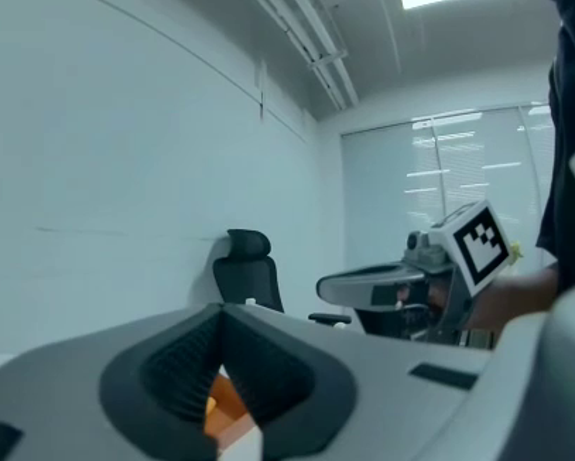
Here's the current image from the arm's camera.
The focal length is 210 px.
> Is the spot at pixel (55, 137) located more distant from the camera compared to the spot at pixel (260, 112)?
no
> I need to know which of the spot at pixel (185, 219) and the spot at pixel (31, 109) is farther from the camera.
the spot at pixel (185, 219)
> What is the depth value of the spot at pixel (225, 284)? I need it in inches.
38.9 inches
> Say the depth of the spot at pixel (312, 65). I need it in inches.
67.0 inches
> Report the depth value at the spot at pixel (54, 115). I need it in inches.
14.3 inches
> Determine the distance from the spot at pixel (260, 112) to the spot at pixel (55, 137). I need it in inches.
56.2 inches
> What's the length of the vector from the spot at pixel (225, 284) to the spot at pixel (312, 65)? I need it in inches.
79.2 inches
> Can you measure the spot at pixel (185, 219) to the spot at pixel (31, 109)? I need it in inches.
31.2 inches
